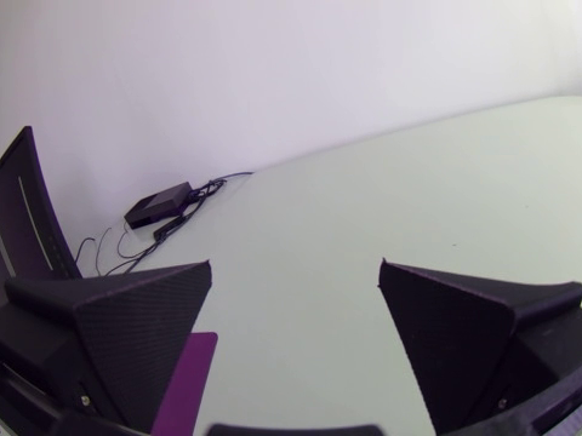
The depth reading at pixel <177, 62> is 65.9 centimeters.
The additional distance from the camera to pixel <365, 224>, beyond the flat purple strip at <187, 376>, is 13.6 centimeters.
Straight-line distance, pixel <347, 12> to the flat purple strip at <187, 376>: 81.4 centimeters.
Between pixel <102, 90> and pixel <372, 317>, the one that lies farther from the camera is pixel <102, 90>.
